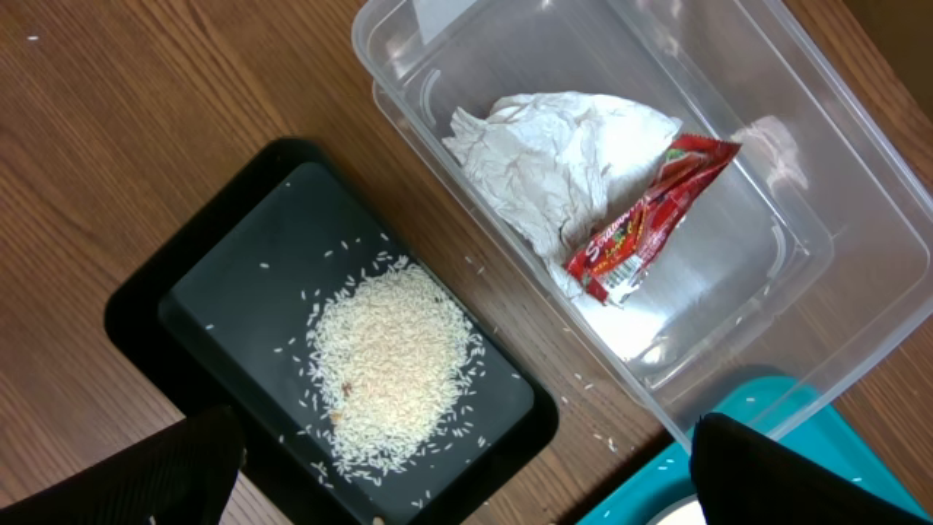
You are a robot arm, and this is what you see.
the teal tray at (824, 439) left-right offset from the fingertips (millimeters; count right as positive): 274
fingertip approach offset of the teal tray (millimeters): 194
